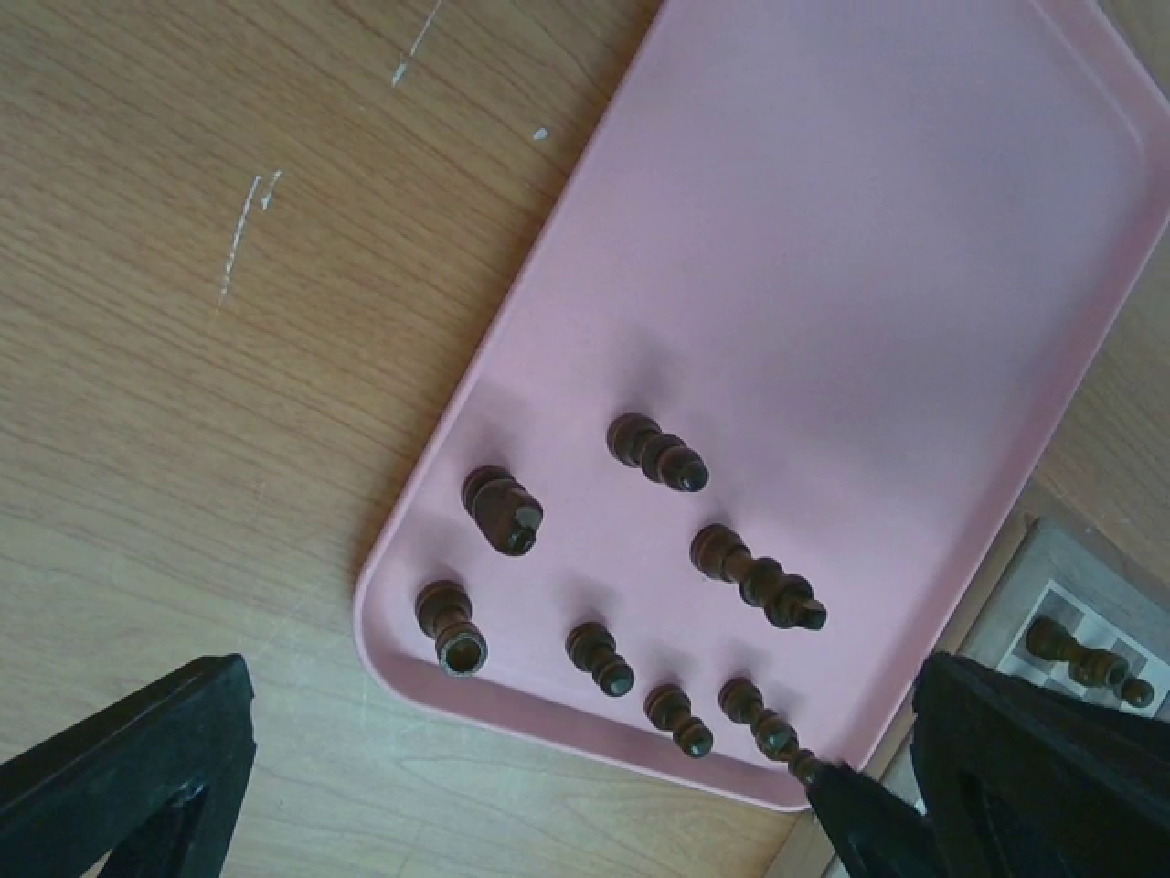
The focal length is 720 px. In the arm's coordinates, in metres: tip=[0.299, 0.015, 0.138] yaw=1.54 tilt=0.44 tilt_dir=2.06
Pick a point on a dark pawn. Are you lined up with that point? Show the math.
Dark pawn: pixel (635, 439)
Going straight down, the gripper lands at: (429, 488)
Offset right in the image ≈ 0.062 m
Offset up in the image ≈ 0.009 m
Image right, in the arm's axes = (cos(yaw), sin(yaw)) = (cos(1.54), sin(1.54)) = (0.031, 1.000)
Image up, in the arm's axes = (-sin(yaw), cos(yaw)) = (-1.000, 0.031)
Move = offset right × image right + offset up × image up = 0.062 × (0.031, 1.000) + 0.009 × (-1.000, 0.031) = (-0.007, 0.062) m
New position = tip + move = (0.299, 0.015) + (-0.007, 0.062) = (0.292, 0.077) m
Distance to move = √((-0.007)² + 0.062²) = 0.062 m
Lined up (within 0.02 m)? 0.062 ≥ 0.02, so no
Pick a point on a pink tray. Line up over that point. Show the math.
Pink tray: pixel (847, 242)
Going straight down, the gripper lands at: (429, 488)
Offset right in the image ≈ 0.146 m
Offset up in the image ≈ 0.069 m
Image right, in the arm's axes = (cos(yaw), sin(yaw)) = (cos(1.54), sin(1.54)) = (0.031, 1.000)
Image up, in the arm's axes = (-sin(yaw), cos(yaw)) = (-1.000, 0.031)
Move = offset right × image right + offset up × image up = 0.146 × (0.031, 1.000) + 0.069 × (-1.000, 0.031) = (-0.064, 0.148) m
New position = tip + move = (0.299, 0.015) + (-0.064, 0.148) = (0.235, 0.163) m
Distance to move = √((-0.064)² + 0.148²) = 0.161 m
Already lined up (within 0.02 m)? 0.161 ≥ 0.02, so no
